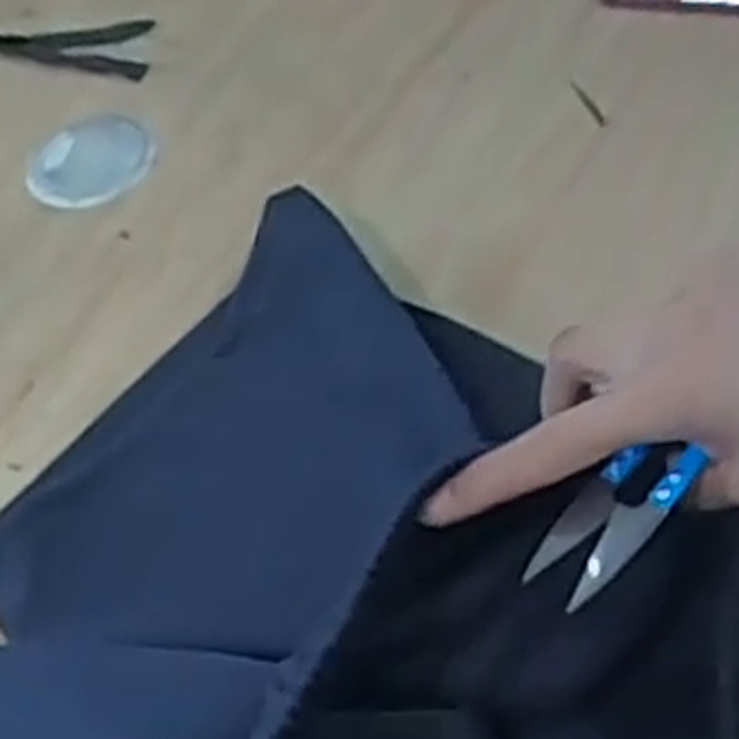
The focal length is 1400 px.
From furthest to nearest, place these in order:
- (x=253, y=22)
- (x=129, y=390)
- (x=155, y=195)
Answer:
(x=253, y=22)
(x=155, y=195)
(x=129, y=390)

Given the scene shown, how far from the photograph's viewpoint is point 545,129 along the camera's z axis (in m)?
0.700

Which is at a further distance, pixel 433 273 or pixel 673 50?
pixel 673 50

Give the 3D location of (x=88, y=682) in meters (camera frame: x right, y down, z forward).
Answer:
(-0.104, 0.116, 0.526)

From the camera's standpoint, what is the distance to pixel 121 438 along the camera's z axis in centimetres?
60.4

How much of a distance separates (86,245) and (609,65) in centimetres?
27.9

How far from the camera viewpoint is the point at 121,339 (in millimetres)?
664

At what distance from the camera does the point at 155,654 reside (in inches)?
20.80

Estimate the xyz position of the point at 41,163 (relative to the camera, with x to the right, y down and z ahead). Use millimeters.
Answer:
(-168, -106, 742)

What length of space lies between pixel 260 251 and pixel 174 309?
6.4cm

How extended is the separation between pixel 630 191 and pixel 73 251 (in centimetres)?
27.6

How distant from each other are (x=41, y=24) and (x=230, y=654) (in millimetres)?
444

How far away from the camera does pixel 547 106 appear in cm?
71.1

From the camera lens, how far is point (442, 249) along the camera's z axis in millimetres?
651

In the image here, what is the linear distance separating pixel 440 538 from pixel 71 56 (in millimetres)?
476

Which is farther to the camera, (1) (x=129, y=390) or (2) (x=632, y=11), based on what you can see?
(2) (x=632, y=11)

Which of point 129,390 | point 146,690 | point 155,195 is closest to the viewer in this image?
point 146,690

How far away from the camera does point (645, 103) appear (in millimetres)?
695

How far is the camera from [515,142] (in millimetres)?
697

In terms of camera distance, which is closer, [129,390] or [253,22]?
[129,390]

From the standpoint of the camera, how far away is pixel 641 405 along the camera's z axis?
417 mm

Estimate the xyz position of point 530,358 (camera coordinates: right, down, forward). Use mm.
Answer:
(69, -5, 599)

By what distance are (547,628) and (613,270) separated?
22.3 cm
